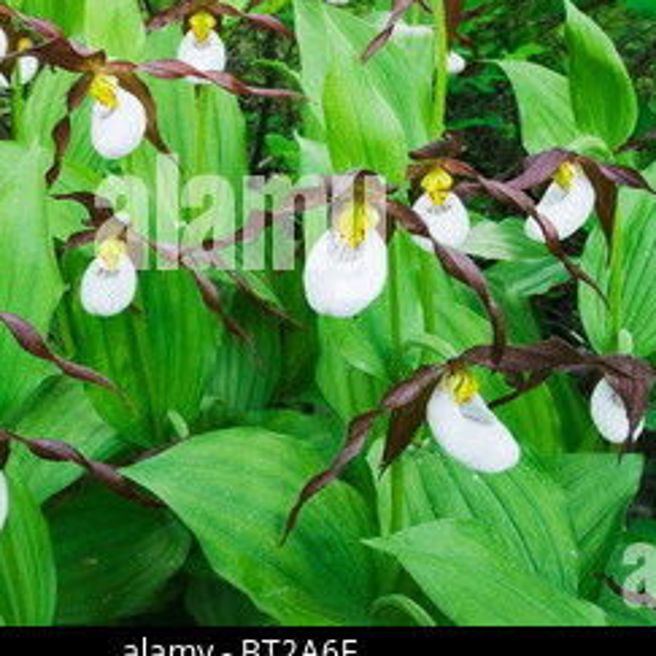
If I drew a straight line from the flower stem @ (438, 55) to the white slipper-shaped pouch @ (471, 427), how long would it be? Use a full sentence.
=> The real-world distance between the flower stem @ (438, 55) and the white slipper-shaped pouch @ (471, 427) is approximately 11.5 cm.
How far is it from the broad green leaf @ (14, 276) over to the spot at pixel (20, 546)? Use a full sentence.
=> A straight line from the broad green leaf @ (14, 276) to the spot at pixel (20, 546) would be 7.5 cm long.
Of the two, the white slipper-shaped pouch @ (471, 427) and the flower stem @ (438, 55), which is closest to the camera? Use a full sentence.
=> In this photo, of the white slipper-shaped pouch @ (471, 427) and the flower stem @ (438, 55), the one closer to the camera is the white slipper-shaped pouch.
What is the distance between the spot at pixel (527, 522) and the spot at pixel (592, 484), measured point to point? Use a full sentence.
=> The real-world distance between the spot at pixel (527, 522) and the spot at pixel (592, 484) is approximately 3.5 cm.
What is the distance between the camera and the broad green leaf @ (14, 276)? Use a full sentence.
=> Looking through the camera, the broad green leaf @ (14, 276) is about 24.4 cm away.
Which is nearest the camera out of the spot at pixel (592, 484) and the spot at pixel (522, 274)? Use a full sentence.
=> Comparing the spot at pixel (592, 484) and the spot at pixel (522, 274), the smaller distance from the camera belongs to the spot at pixel (592, 484).
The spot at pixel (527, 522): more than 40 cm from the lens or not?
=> no
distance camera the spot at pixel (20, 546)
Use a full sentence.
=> The camera sees the spot at pixel (20, 546) at a depth of 25.0 cm.
